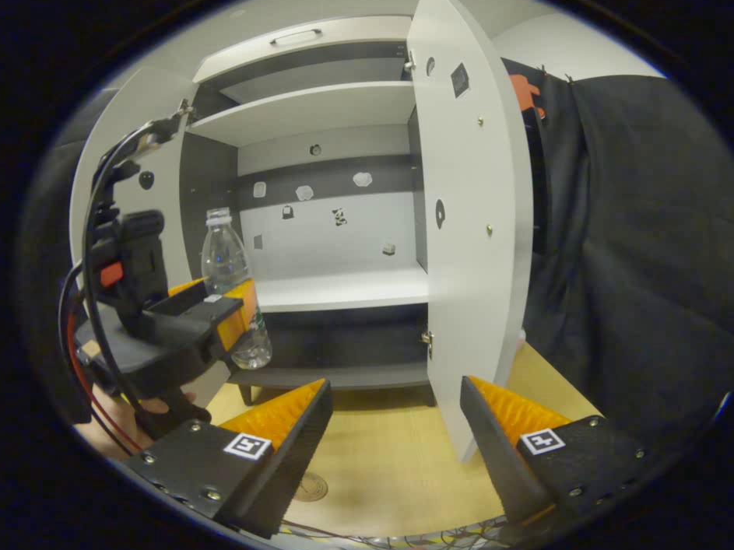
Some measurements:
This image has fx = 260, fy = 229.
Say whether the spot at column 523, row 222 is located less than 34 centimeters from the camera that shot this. Yes
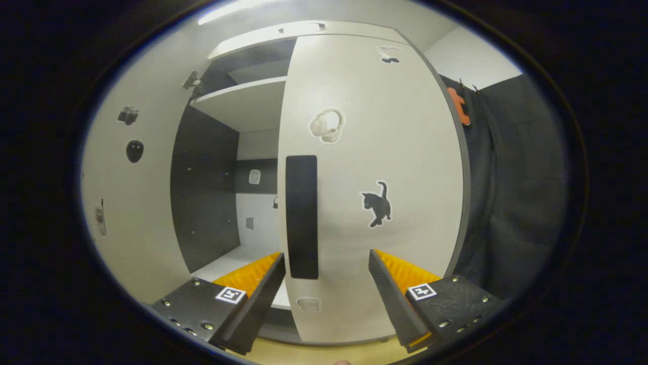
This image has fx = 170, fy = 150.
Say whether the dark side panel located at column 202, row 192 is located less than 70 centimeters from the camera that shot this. Yes
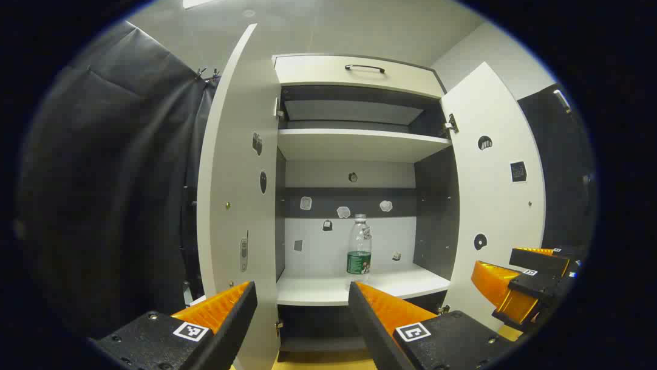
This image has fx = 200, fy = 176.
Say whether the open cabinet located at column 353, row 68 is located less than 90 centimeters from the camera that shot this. Yes
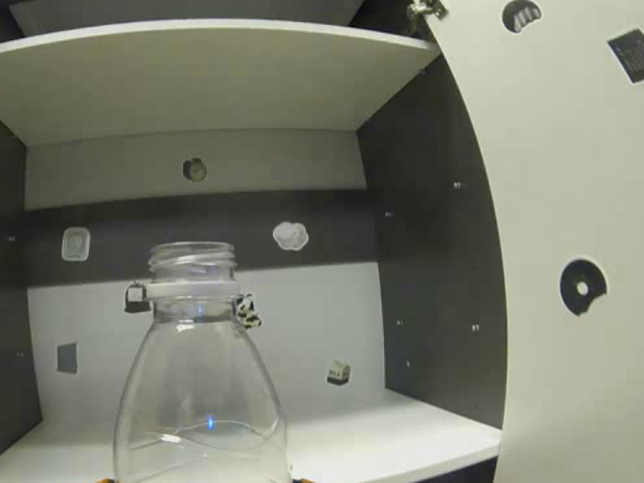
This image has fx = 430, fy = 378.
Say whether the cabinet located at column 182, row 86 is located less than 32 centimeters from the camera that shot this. No
